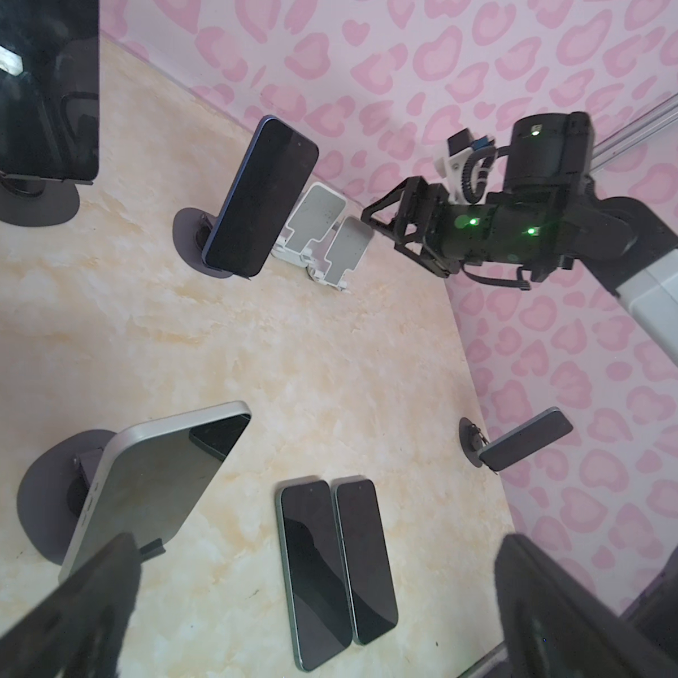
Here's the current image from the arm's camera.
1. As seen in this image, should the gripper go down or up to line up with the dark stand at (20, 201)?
Up.
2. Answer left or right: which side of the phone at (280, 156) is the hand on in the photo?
Right.
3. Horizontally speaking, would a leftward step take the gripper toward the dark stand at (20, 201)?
Yes.
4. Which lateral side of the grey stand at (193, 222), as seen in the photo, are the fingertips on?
Right.
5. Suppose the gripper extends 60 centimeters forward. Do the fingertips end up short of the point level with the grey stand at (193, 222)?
No.
